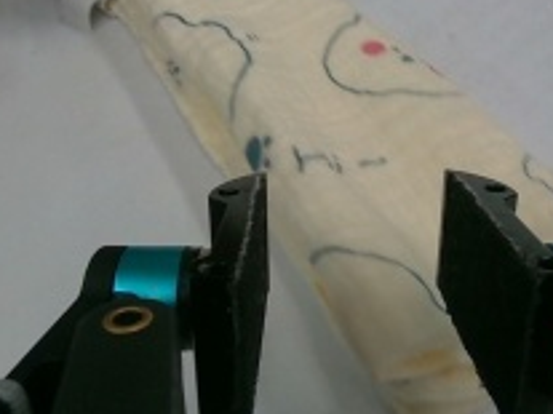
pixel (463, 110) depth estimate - 17.6 cm
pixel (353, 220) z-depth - 14.7 cm
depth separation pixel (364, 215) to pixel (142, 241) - 4.4 cm
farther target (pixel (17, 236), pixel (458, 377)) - pixel (17, 236)
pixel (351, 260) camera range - 13.6 cm
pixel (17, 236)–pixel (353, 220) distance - 13.2 cm
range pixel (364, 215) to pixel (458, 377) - 4.9 cm
